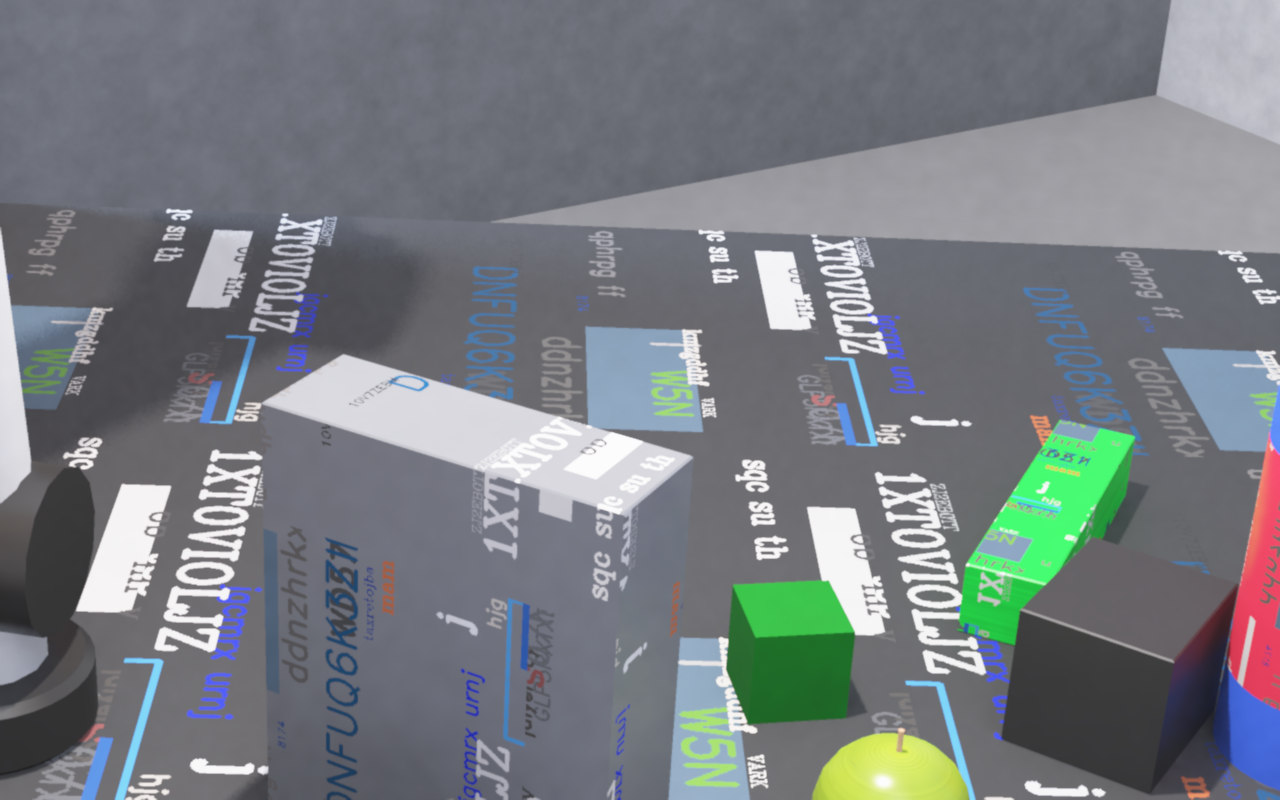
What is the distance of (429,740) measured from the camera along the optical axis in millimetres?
923

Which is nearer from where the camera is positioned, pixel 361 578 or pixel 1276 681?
pixel 361 578

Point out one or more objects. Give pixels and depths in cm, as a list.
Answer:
- block [789,651]: 105.4 cm

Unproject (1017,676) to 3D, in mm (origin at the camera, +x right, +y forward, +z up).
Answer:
(172, 1050, -126)

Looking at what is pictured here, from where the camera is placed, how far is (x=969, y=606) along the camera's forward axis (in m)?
1.144

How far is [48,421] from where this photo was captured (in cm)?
130.5

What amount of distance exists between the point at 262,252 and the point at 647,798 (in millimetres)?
719

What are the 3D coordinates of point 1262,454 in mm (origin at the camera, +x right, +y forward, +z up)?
(366, 1353, -32)

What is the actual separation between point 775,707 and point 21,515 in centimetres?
35.1

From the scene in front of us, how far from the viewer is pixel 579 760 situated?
88.8 cm

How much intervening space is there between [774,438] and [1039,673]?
327 millimetres

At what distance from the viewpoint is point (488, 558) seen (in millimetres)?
873

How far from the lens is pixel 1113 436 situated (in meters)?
1.274

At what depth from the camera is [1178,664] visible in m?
1.011

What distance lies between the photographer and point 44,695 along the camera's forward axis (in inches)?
39.22

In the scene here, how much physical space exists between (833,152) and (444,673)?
3.236 meters

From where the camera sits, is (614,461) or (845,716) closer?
(614,461)

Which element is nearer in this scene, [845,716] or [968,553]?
[845,716]
